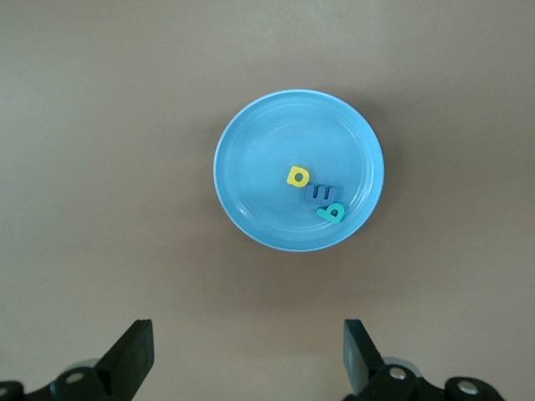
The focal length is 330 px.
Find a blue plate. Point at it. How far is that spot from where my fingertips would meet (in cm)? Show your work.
Where the fingertips would meet: pixel (249, 326), depth ≈ 16.4 cm
Blue plate: pixel (305, 129), depth ≈ 37.3 cm
Ahead = object depth − fingertip depth = 37.3 − 16.4 = 20.9 cm
Right of the fingertips ≈ 5.1 cm
Down from the fingertips ≈ -14.9 cm
Distance = √(ahead² + right² + down²) = √(20.9² + 5.1² + (-14.9)²) = 26.2 cm
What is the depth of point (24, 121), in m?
0.409
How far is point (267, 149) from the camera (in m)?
0.386
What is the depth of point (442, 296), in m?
0.447
